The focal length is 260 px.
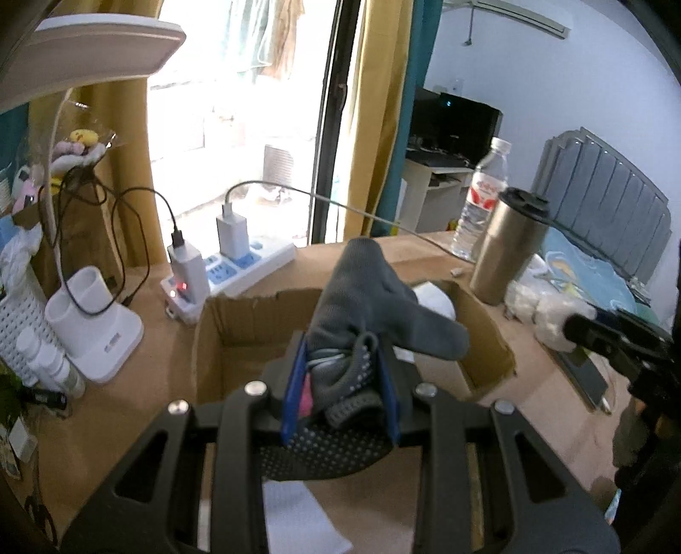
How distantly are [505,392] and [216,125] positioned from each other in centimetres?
221.5

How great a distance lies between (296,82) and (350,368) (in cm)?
154.4

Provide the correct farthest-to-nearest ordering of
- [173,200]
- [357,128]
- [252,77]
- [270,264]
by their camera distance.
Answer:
[173,200] → [252,77] → [357,128] → [270,264]

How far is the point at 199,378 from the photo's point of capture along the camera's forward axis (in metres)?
0.16

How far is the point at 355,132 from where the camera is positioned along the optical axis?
31.00 inches

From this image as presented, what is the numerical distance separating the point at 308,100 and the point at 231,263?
1354 mm

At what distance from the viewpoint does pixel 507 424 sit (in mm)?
54

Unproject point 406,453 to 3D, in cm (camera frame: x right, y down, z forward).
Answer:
(5.9, 15.4, 18.3)

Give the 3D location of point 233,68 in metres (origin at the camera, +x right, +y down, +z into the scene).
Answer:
(-0.610, -1.202, 1.067)

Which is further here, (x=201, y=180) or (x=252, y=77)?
(x=201, y=180)

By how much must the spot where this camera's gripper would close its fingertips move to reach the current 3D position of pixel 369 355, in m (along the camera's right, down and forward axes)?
(0.012, -0.003, -0.031)

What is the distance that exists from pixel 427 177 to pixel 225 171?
1634mm

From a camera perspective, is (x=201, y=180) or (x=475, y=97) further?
(x=201, y=180)

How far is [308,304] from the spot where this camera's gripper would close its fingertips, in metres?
0.11

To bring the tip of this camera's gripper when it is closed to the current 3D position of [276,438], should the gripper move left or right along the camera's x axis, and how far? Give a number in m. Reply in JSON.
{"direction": "left", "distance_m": 0.018}

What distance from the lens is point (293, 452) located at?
8.4cm

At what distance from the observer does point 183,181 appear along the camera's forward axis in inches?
67.01

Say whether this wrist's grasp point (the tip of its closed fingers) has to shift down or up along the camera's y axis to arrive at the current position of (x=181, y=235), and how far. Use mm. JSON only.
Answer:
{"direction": "up", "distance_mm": 77}

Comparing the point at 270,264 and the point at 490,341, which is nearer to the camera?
the point at 490,341

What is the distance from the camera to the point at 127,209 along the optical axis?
1.037ft

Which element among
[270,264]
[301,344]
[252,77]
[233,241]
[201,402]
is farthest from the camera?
[252,77]

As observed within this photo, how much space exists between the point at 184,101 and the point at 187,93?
0.06m

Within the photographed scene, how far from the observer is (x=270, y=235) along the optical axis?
37.9cm

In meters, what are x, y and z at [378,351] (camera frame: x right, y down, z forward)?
(0.015, 0.030, 0.098)

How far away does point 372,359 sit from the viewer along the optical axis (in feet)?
0.33

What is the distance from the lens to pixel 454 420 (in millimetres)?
62

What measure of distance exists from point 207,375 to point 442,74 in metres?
2.20
